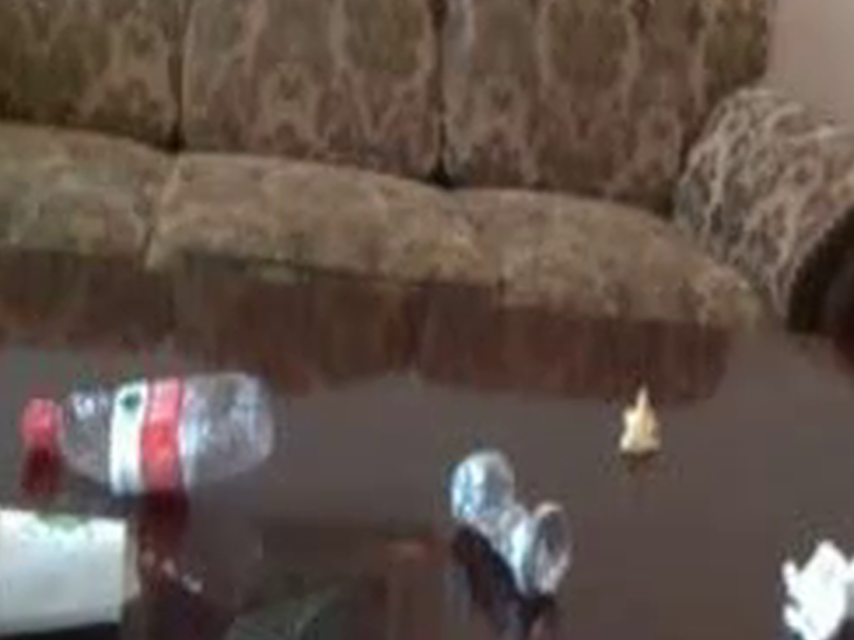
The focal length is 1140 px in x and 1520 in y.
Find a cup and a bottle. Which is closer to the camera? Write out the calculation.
Cup: at (33, 571), depth ≈ 73.3 cm
Bottle: at (180, 431), depth ≈ 91.7 cm
Depths: 73.3 < 91.7
Closer to the camera: cup
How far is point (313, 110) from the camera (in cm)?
237.0
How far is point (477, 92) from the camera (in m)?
2.454
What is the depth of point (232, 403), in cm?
92.5
